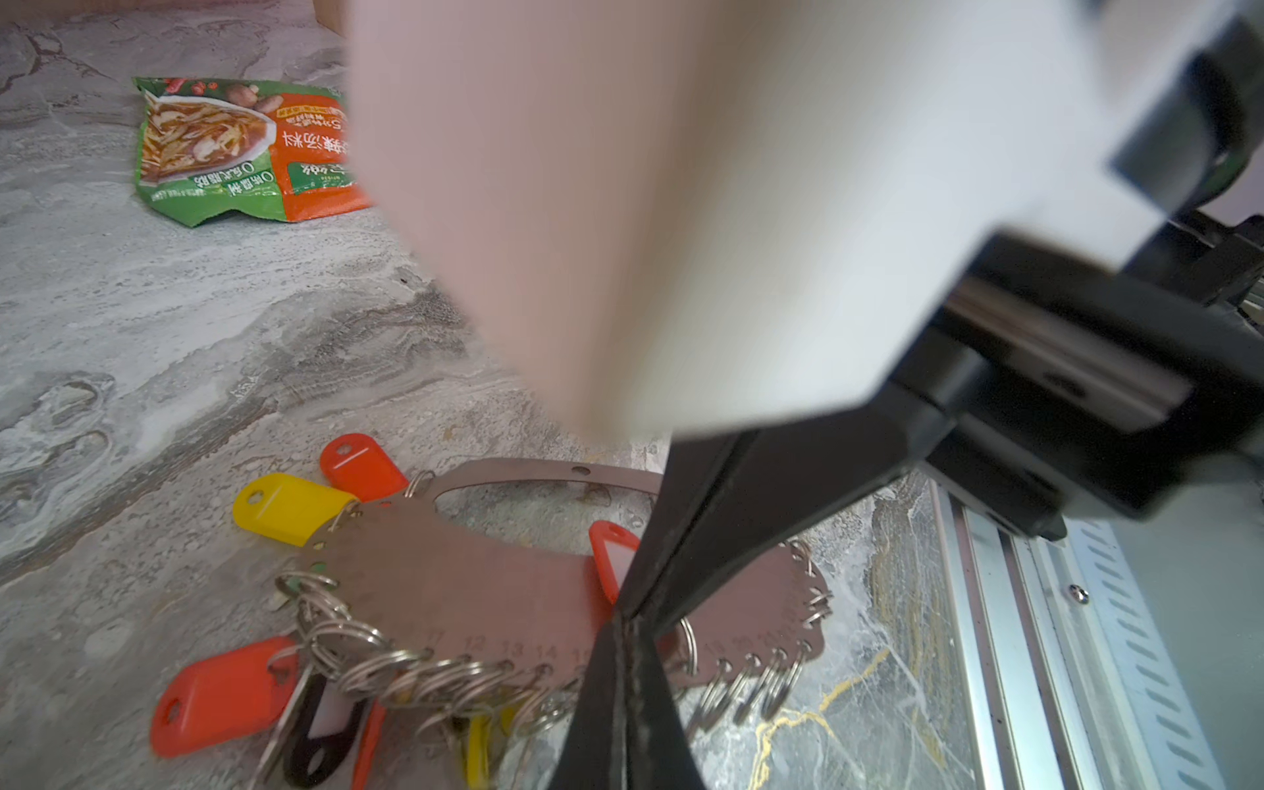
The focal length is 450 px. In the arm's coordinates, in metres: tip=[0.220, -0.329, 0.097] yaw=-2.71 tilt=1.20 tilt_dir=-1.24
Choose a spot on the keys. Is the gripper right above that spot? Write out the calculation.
Keys: pixel (226, 690)
Going straight down, the gripper lands at: (558, 711)
Gap right in the image ≈ -0.096 m
Gap up in the image ≈ 0.000 m
Image right, in the arm's axes = (cos(yaw), sin(yaw)) = (cos(-2.71), sin(-2.71)) = (-0.908, -0.418)
Image up, in the arm's axes = (-sin(yaw), cos(yaw)) = (0.418, -0.908)
Move = gap right × image right + gap up × image up = -0.096 × (-0.908, -0.418) + 0.000 × (0.418, -0.908) = (0.087, 0.040) m
New position = tip + move = (0.220, -0.329) + (0.087, 0.040) = (0.307, -0.289) m
Distance to move = √(0.087² + 0.040²) = 0.096 m
Lined up (within 0.02 m)? 0.096 ≥ 0.02, so no
